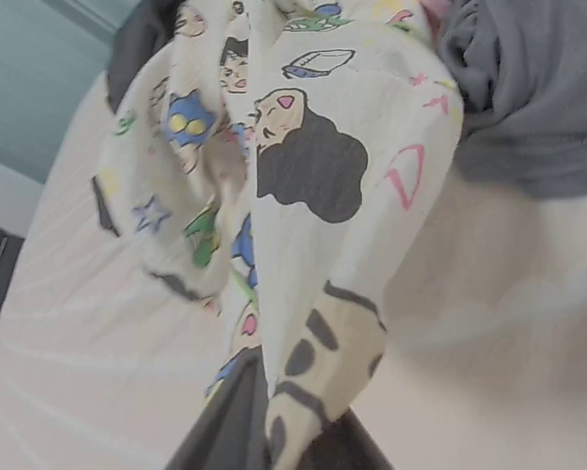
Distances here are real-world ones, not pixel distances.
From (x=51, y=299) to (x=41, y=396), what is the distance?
7.22 inches

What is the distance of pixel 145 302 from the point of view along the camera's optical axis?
33.5cm

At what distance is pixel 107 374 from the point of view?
1.123ft

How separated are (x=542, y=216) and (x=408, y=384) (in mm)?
92

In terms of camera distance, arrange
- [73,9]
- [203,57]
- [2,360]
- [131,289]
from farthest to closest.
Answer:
[73,9] → [2,360] → [131,289] → [203,57]

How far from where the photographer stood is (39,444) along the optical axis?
0.414 metres

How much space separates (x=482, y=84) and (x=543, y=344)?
0.353ft

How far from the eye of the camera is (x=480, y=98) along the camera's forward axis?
0.140m

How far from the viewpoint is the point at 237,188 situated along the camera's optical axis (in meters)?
0.248

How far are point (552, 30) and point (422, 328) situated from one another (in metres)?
0.135

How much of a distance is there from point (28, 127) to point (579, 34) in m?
2.588

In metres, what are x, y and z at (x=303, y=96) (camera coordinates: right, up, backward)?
(0.004, 0.045, -0.111)

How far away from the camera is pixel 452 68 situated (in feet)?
0.456

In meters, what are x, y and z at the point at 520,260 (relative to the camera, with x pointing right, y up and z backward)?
(0.096, -0.014, -0.140)

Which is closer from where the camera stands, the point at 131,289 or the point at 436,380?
the point at 436,380

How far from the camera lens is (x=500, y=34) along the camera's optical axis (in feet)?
0.393

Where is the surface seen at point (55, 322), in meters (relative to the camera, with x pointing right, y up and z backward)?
(-0.381, -0.157, -0.516)

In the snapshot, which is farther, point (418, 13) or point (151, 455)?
point (151, 455)

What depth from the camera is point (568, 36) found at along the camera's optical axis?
10.2 centimetres

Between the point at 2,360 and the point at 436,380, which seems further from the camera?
the point at 2,360

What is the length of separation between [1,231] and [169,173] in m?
2.721

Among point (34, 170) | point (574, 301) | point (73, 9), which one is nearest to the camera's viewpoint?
point (574, 301)

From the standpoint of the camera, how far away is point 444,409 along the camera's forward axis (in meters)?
0.142
